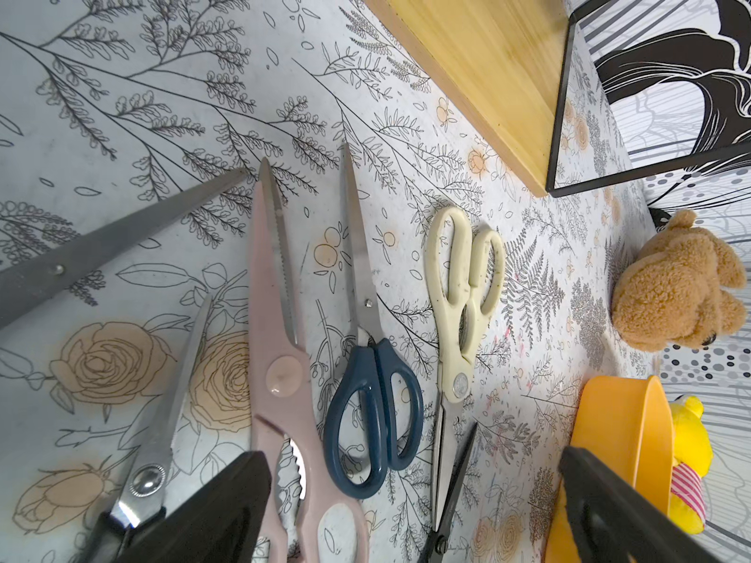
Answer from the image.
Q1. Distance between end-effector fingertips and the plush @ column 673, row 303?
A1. 16.9 inches

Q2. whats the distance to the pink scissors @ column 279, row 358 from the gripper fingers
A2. 2.8 inches

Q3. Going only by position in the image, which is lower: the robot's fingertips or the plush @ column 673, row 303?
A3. the robot's fingertips

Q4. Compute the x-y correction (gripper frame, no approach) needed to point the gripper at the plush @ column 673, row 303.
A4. right: 12.6 inches and down: 4.1 inches

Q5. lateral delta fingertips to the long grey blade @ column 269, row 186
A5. left: 2.3 inches

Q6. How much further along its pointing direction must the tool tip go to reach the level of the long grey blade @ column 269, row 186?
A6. 3.0 inches

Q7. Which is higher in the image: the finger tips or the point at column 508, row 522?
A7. the finger tips

